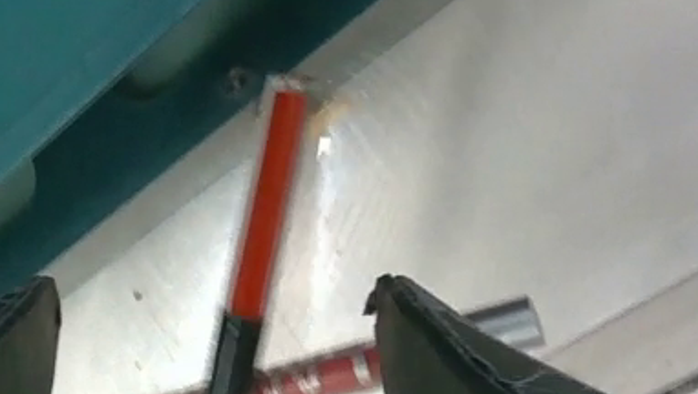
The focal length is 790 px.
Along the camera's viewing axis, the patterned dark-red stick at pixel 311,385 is 21.8 cm out.
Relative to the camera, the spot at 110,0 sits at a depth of 15.8 cm.
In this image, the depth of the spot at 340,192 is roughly 31.8 cm.
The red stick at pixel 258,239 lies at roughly 21.6 cm from the camera.
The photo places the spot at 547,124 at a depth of 29.8 cm.
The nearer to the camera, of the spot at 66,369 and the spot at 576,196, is the spot at 576,196.
